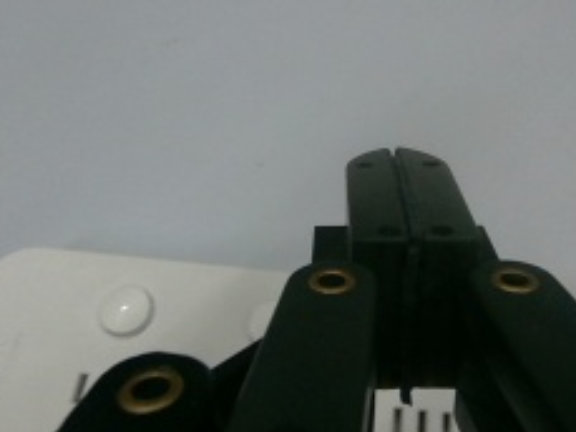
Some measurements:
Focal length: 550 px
| the strip at (x=33, y=345) distance from pixel (x=466, y=172) (cm) | 16 |
| deeper object, pixel (x=1, y=395) vs pixel (x=119, y=164) | pixel (x=119, y=164) |
| farther object (pixel (x=3, y=99) | the strip at (x=33, y=345)) | pixel (x=3, y=99) |
| camera depth of pixel (x=119, y=13) (cm) | 26 |
